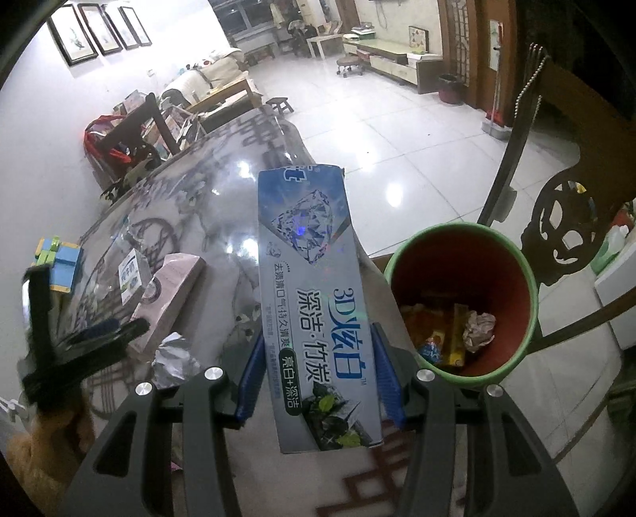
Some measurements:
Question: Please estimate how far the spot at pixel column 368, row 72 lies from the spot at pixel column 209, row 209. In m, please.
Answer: roughly 3.201 metres

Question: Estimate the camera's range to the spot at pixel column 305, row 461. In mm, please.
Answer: Depth: 175 millimetres.

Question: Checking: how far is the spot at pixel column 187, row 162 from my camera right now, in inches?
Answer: 20.2 inches or so.

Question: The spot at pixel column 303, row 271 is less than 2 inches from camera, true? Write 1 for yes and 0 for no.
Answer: 0

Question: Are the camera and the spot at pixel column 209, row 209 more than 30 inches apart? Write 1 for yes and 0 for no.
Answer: 0

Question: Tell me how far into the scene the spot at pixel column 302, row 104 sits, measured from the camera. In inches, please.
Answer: Roughly 84.9 inches from the viewpoint.

